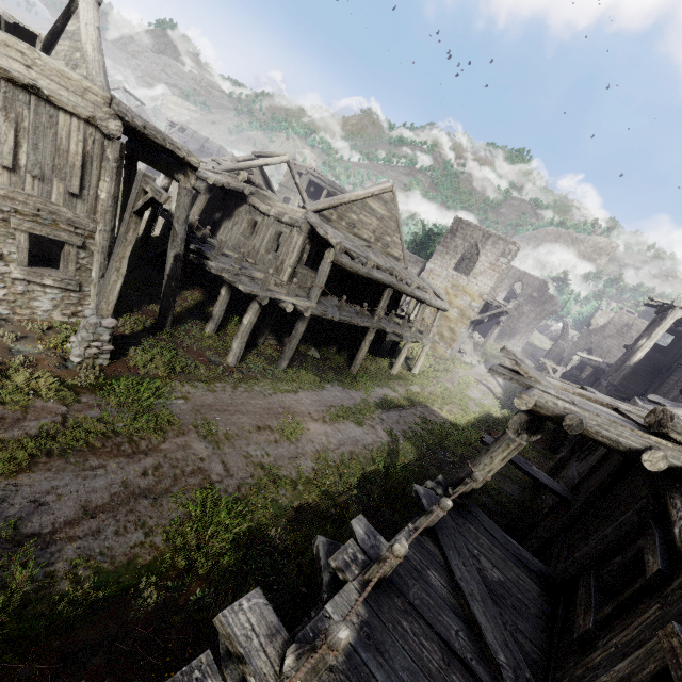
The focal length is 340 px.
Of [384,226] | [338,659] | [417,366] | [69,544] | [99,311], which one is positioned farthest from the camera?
[417,366]

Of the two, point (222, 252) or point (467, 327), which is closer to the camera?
point (222, 252)

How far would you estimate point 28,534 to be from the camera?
4641 mm

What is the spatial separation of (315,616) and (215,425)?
563 cm

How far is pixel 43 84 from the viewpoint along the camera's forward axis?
23.9ft

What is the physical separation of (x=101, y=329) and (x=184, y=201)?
4.57m

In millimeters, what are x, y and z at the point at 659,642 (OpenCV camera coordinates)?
(3033, 2871, 3252)

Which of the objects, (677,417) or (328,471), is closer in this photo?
(677,417)

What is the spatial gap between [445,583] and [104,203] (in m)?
11.2

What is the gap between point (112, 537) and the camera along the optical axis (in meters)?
5.14

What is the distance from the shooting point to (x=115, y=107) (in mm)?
8219

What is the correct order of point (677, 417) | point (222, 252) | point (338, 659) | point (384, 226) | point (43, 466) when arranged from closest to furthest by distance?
point (338, 659) < point (677, 417) < point (43, 466) < point (222, 252) < point (384, 226)

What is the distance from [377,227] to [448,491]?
13870mm

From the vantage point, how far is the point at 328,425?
11133 millimetres

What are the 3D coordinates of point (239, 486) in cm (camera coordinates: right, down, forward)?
(-213, 305, 715)

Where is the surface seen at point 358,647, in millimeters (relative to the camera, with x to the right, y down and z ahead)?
(188, 3269, 3639)

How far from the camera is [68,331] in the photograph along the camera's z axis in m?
9.06

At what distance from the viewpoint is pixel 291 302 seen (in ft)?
40.1

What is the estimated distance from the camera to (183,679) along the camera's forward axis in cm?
291

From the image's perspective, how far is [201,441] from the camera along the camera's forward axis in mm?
7812

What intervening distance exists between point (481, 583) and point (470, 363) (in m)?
29.8

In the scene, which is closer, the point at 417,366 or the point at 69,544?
the point at 69,544

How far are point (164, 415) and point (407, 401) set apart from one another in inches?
456
